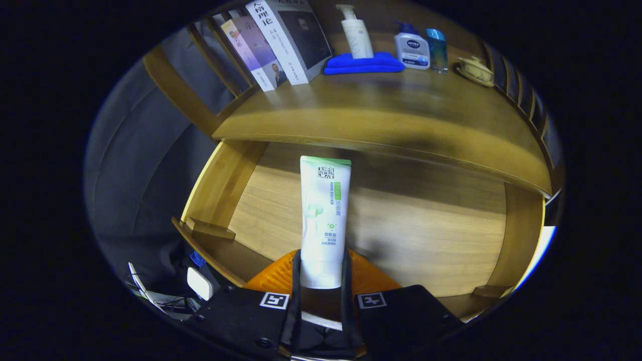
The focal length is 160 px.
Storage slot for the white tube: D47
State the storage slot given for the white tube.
The storage slot for the white tube is D47.

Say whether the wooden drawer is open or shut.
Open

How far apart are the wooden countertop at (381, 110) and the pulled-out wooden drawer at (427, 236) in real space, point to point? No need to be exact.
Roughly 19 cm.

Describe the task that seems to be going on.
The gripper seems to be putting a white and green tube into a drawer or taking it out.

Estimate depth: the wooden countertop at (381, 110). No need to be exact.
Depth: 15 cm.

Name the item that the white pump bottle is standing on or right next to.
A folded blue cloth

